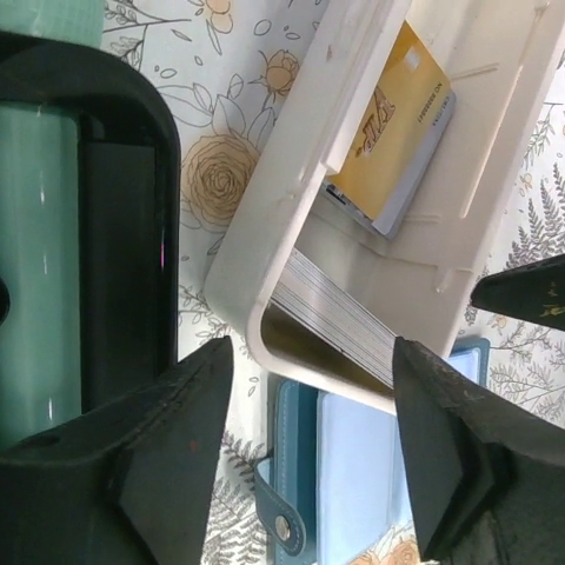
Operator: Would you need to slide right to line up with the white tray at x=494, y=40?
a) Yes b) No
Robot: a)
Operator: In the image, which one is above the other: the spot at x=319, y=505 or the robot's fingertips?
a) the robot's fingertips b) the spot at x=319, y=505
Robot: a)
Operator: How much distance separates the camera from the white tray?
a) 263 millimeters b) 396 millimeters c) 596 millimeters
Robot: a)
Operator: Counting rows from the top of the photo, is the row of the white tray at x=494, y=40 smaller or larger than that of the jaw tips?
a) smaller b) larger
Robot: a)
